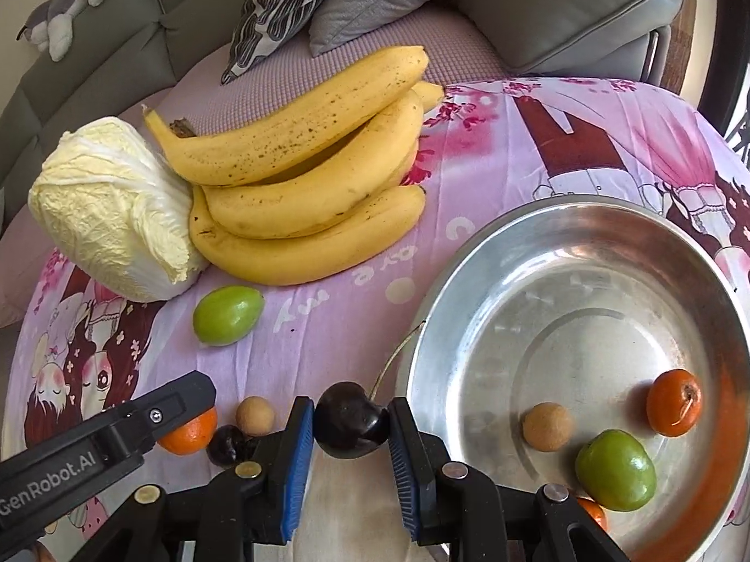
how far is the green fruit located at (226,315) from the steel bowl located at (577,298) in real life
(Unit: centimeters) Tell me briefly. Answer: Estimated: 22.6 cm.
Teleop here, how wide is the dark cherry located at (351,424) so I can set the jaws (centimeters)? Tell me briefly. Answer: About 2.6 cm.
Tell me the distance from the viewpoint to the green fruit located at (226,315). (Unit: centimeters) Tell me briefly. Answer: Close to 21.6 cm.
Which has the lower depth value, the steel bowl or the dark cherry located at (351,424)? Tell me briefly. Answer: Closer: the dark cherry
